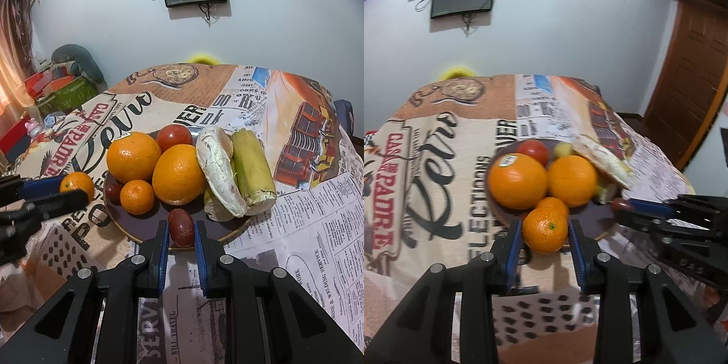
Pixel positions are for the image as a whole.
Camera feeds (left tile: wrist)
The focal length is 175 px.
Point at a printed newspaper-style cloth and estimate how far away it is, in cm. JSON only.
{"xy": [326, 223], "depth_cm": 14.4}
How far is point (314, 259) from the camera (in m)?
0.13
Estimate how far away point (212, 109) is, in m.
0.33
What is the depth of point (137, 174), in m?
0.19
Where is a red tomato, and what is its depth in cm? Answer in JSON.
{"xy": [175, 137], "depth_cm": 21.5}
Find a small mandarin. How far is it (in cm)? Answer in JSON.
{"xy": [137, 197], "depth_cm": 17.1}
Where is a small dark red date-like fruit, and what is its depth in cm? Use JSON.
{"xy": [182, 227], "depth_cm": 11.9}
